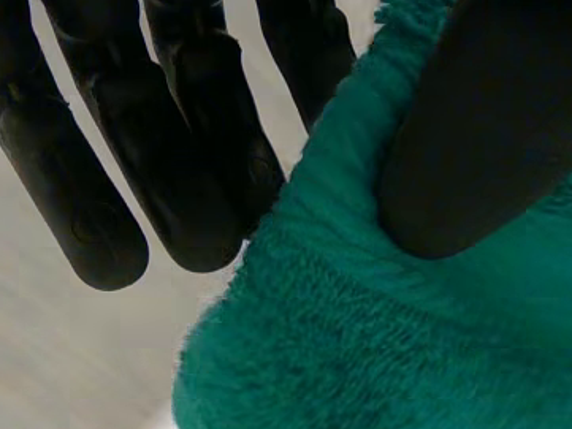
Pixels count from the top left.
Prompt: What is the depth value of the spot at x=3, y=350?
[a] 27.5cm
[b] 13.3cm
[c] 56.8cm
[d] 117.1cm
Response: c

Prompt: Which sits in front relative to the camera, the spot at x=73, y=394 or the spot at x=363, y=27?
[a] the spot at x=73, y=394
[b] the spot at x=363, y=27
Response: a

Prompt: What's the distance between the spot at x=67, y=415 and the spot at x=3, y=350?
[a] 5.5cm
[b] 8.9cm
[c] 14.4cm
Response: b

Prompt: The spot at x=124, y=306 — depth?
[a] 61.7cm
[b] 133.6cm
[c] 90.8cm
Response: a

Prompt: How distant is the spot at x=124, y=306 from the spot at x=363, y=27?
[a] 41.8cm
[b] 87.9cm
[c] 185.1cm
[d] 389.5cm
Response: a

Prompt: Work out how far the spot at x=95, y=390 is from the camera's viewpoint.
[a] 296.2cm
[b] 60.2cm
[c] 102.4cm
[d] 174.2cm
Response: b

Prompt: How far away does the spot at x=167, y=410 sit from the point where this was shot?
[a] 62.7cm
[b] 133.5cm
[c] 606.0cm
[d] 284.5cm
Response: a

Prompt: What's the as-the-crow-flies distance from the spot at x=95, y=390 to the spot at x=167, y=410?
[a] 13.5cm
[b] 7.6cm
Response: b

